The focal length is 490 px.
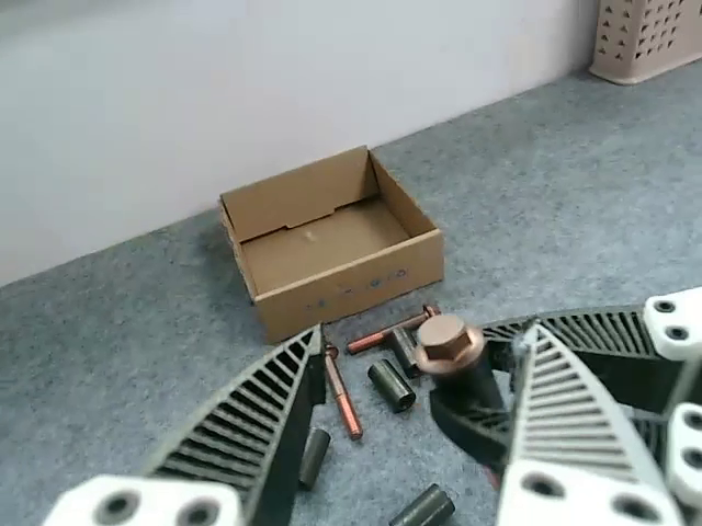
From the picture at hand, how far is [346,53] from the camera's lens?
50.0cm

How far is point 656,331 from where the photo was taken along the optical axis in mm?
144

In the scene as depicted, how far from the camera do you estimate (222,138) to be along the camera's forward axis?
50.2 cm

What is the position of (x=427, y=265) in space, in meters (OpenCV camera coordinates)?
(0.061, 0.003, 0.387)

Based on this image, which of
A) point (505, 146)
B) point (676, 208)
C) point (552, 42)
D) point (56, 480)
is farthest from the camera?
point (552, 42)

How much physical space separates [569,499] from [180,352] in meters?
0.362

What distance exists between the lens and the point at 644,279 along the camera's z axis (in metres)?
0.384

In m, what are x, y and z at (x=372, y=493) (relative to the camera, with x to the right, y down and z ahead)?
(0.013, 0.137, 0.294)

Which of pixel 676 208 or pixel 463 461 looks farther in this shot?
pixel 676 208

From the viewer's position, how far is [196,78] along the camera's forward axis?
45.9 centimetres

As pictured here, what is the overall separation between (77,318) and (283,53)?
1.010 ft

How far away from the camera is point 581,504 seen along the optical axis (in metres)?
0.073

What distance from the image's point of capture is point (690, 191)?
45.1 centimetres

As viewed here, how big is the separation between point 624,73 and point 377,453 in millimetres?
554

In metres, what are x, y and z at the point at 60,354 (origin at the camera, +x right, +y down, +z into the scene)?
(-0.237, 0.076, 0.407)

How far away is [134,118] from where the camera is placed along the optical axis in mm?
460

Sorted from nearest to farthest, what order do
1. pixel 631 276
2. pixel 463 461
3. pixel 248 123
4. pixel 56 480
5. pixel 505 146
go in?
pixel 463 461
pixel 56 480
pixel 631 276
pixel 248 123
pixel 505 146

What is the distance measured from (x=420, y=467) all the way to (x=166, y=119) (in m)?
0.378

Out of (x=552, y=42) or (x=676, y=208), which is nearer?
(x=676, y=208)

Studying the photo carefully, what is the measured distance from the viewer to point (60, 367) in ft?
1.304

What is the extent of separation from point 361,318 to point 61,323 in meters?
0.264

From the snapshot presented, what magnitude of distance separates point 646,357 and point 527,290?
25.4 centimetres
